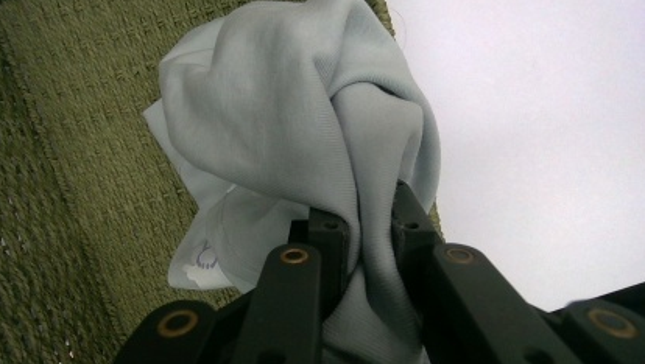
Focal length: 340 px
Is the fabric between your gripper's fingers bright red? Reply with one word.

No

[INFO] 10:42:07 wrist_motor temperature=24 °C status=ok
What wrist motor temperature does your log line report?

The log line reports a wrist motor temperature of 24 °C.

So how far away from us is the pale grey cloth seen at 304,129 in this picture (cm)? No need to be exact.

9 centimeters.

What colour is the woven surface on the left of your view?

The woven surface is olive green.

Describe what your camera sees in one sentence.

My black gripper is holding a bunched-up pale grey cloth over a green woven surface, with a plain white area to the right.

